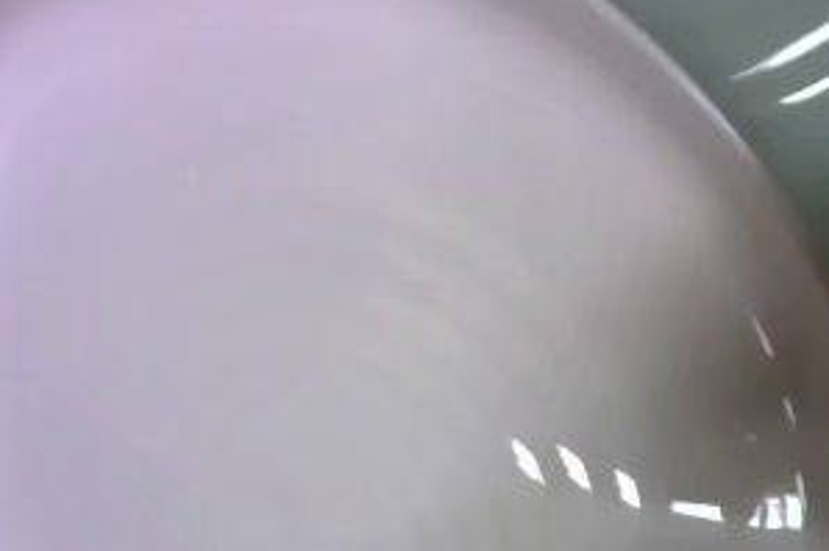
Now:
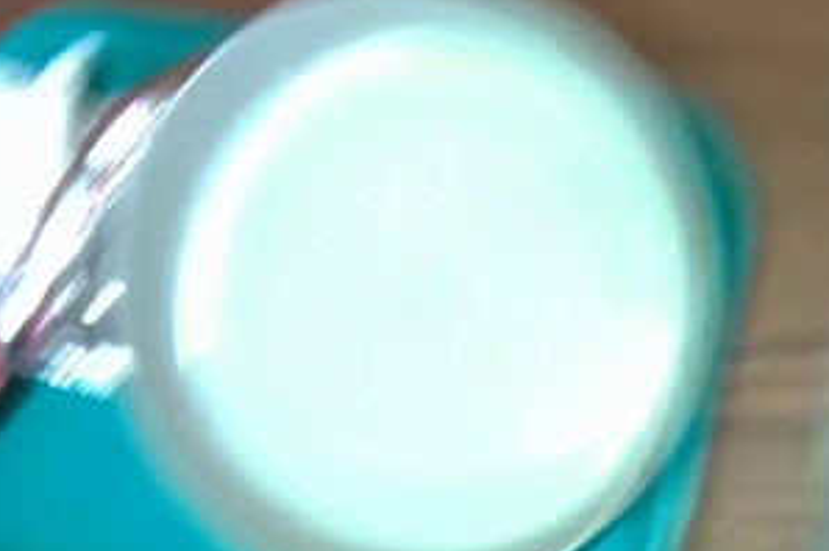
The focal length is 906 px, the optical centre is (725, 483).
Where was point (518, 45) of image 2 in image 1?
out of view
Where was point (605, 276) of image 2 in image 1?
out of view
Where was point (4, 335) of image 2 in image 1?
out of view
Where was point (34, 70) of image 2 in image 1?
out of view
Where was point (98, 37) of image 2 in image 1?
out of view
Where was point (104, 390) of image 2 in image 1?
out of view
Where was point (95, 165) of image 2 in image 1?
out of view
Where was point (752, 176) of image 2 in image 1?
out of view
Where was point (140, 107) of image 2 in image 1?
out of view
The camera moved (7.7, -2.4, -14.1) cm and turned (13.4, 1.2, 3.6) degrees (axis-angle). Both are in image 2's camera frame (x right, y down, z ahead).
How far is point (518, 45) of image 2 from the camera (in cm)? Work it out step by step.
Match in image 1: out of view, so can't triangulate
Estimated depth ≈ 27.7 cm
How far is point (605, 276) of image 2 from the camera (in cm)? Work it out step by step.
Match in image 1: out of view, so can't triangulate
Estimated depth ≈ 28.5 cm
